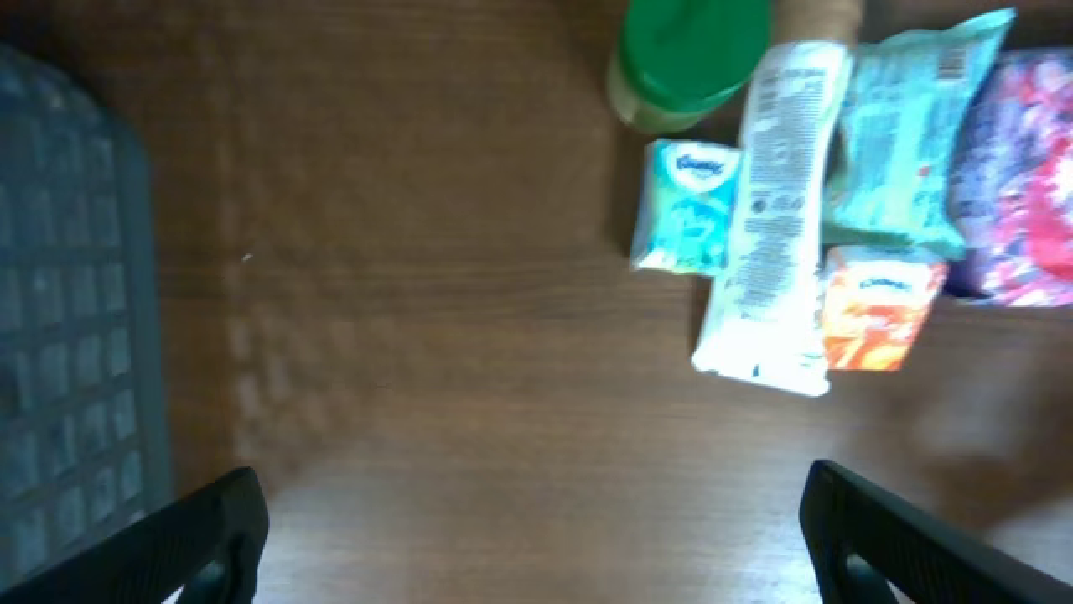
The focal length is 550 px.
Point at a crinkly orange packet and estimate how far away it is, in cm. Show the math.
Position in the image: (884, 279)
Edge pixels: (824, 306), (928, 312)
Size in the image = √((928 − 824)² + (312 − 306)²) = 104 px
Real size ≈ 5.5 cm
Distance from the camera = focal length × real size ÷ size in the image = 550 × 5.5 ÷ 104 = 29.1 cm
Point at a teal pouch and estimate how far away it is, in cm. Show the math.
Position in the image: (691, 168)
Edge pixels: (676, 272), (696, 143)
Size in the image = √((696 − 676)² + (272 − 143)²) = 131 px
Real size ≈ 7.3 cm
Distance from the camera = focal length × real size ÷ size in the image = 550 × 7.3 ÷ 131 = 30.6 cm
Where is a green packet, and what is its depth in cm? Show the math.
Position in the image: (922, 69)
Edge pixels: (888, 244), (934, 32)
Size in the image = √((934 − 888)² + (244 − 32)²) = 217 px
Real size ≈ 11.4 cm
Distance from the camera = focal length × real size ÷ size in the image = 550 × 11.4 ÷ 217 = 28.9 cm
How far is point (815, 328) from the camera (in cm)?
29.7
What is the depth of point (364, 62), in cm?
33.6
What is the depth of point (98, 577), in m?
0.064
